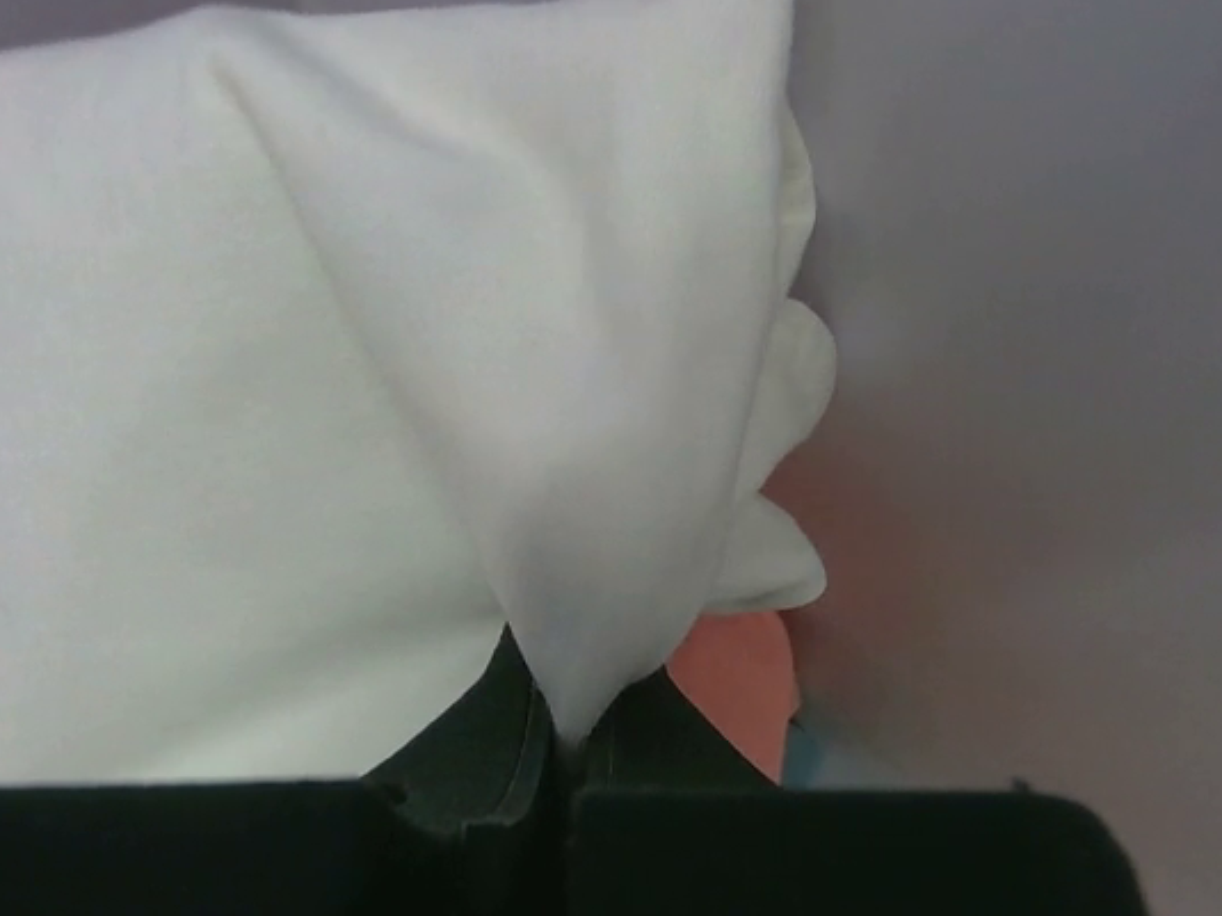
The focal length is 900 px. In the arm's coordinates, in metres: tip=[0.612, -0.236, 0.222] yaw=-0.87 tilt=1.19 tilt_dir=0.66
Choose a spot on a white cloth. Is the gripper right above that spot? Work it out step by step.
White cloth: at (327, 348)
Spot straight below the gripper: (588, 625)
Offset right in the image ≈ -0.047 m
Offset up in the image ≈ 0.050 m
Image right, in the arm's axes = (cos(yaw), sin(yaw)) = (cos(-0.87), sin(-0.87)) = (0.645, -0.764)
Image up, in the arm's axes = (-sin(yaw), cos(yaw)) = (0.764, 0.645)
Move = offset right * image right + offset up * image up = -0.047 * (0.645, -0.764) + 0.050 * (0.764, 0.645) = (0.008, 0.068) m
Goal = tip + move = (0.612, -0.236) + (0.008, 0.068) = (0.620, -0.168) m
Distance to move = sqrt(0.008^2 + 0.068^2) = 0.068 m
Lined up (within 0.02 m)? 0.068 >= 0.02, so no
